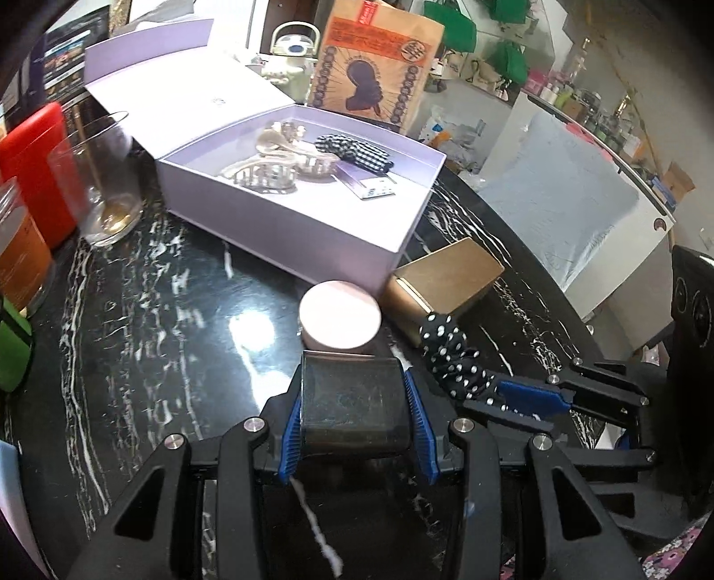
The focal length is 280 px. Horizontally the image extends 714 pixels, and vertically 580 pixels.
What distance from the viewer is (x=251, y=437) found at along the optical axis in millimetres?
71

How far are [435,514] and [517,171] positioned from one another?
913 mm

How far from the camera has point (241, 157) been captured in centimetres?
27.4

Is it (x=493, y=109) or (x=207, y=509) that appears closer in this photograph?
(x=207, y=509)

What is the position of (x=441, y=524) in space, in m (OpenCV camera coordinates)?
(0.052, 0.135, 0.119)

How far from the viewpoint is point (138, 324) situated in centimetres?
14.9

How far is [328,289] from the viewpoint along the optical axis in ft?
0.58

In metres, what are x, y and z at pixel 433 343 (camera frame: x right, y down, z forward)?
(0.038, 0.020, 0.131)

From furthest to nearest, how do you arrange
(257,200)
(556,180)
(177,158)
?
(556,180)
(177,158)
(257,200)

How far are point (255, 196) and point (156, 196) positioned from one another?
6.72 inches

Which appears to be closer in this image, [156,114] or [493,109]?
[156,114]

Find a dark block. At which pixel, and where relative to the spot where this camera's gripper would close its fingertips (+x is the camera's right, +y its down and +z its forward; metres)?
(355, 412), offset (0.000, 0.006, -0.036)

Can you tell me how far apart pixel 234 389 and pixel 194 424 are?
0.03 metres

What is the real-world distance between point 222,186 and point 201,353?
116 mm

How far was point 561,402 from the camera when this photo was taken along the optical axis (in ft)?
0.34

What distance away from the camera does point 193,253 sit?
0.639ft

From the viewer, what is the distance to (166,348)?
0.483 ft

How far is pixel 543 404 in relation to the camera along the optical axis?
11.3cm
